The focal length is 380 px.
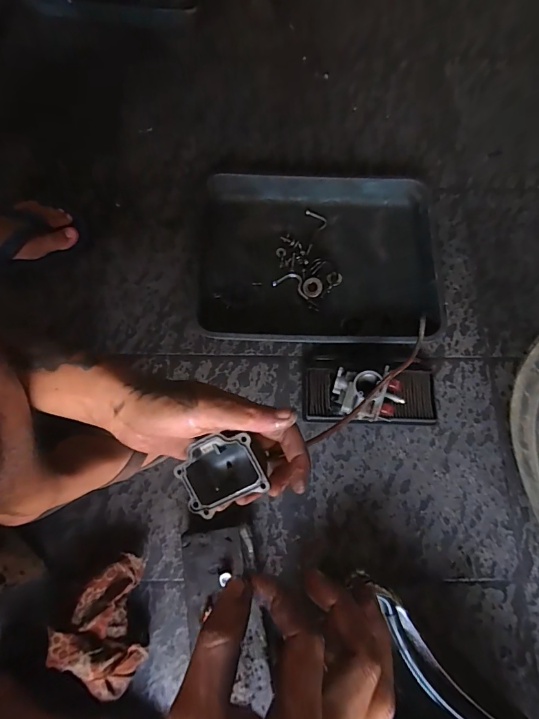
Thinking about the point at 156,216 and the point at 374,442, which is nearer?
the point at 374,442

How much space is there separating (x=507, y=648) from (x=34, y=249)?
823 millimetres

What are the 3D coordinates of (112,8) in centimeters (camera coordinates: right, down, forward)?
(-27.8, -62.2, 67.7)

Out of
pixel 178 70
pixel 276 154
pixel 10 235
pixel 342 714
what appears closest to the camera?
pixel 342 714

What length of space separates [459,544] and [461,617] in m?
0.08

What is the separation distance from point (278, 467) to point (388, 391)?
24.1 centimetres

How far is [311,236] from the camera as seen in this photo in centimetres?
60.8

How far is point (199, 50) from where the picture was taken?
70.6cm

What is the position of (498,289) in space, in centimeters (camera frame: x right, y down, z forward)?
(35.4, -10.7, 59.0)

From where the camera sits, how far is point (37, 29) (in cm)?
70.4

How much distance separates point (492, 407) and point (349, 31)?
0.72 m

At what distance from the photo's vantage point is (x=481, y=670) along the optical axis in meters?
0.46

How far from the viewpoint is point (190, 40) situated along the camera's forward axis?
0.70m

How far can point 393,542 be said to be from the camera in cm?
49.7

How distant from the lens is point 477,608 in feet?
1.57

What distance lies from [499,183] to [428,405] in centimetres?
42.1

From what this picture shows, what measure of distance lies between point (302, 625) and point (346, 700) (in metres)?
0.04

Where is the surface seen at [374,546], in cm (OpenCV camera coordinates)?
(13.6, 24.2, 49.4)

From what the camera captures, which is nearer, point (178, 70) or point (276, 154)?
point (276, 154)

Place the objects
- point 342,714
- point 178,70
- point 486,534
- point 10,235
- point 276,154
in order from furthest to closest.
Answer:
point 178,70 → point 276,154 → point 10,235 → point 486,534 → point 342,714

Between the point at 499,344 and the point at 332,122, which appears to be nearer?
the point at 499,344

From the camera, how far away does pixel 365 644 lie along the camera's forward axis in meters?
0.18

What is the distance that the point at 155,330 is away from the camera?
1.872 ft
